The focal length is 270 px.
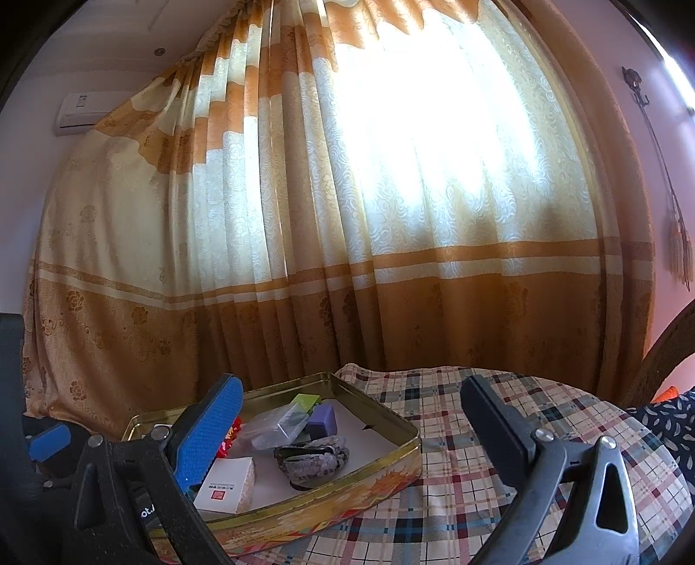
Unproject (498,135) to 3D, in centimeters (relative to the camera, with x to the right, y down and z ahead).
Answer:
(30.2, -33.6, 40.8)

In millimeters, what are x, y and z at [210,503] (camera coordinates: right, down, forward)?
(-107, 157, 139)

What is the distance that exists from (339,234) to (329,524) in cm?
63.0

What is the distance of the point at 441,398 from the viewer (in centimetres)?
31.5

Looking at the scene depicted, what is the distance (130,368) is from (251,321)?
57.0 centimetres

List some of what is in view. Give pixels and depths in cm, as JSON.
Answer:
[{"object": "plaid tablecloth", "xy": [443, 442], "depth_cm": 23.7}, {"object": "pouch", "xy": [311, 463], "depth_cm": 19.2}, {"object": "tray", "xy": [391, 467], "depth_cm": 17.3}]

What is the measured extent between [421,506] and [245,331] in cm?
92.2

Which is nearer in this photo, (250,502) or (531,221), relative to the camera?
(250,502)

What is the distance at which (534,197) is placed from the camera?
43.7cm

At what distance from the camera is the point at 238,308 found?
3.138ft

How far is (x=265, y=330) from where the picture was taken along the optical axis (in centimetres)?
88.9

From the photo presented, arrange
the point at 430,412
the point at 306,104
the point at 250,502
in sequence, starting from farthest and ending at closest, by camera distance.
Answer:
the point at 306,104, the point at 430,412, the point at 250,502

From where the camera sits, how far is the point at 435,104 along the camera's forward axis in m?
0.47

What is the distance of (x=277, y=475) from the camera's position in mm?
210

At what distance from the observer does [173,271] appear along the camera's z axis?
1.06 metres

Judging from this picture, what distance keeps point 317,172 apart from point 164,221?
89.4cm

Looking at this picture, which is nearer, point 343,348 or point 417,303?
point 417,303

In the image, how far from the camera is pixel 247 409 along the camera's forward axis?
1.000 ft
